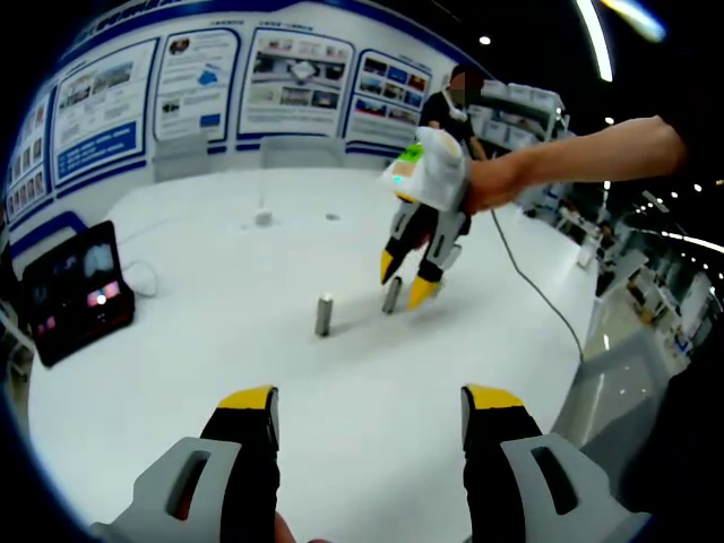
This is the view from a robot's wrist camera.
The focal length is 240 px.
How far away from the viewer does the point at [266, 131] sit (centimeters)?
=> Around 164.8cm.
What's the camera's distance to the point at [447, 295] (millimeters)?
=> Around 388mm.
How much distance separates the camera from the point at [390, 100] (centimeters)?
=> Around 200.3cm.
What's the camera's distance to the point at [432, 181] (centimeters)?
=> Around 19.7cm.
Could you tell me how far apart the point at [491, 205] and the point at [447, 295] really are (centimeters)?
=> Around 18.6cm.
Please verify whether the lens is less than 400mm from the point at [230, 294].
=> Yep.
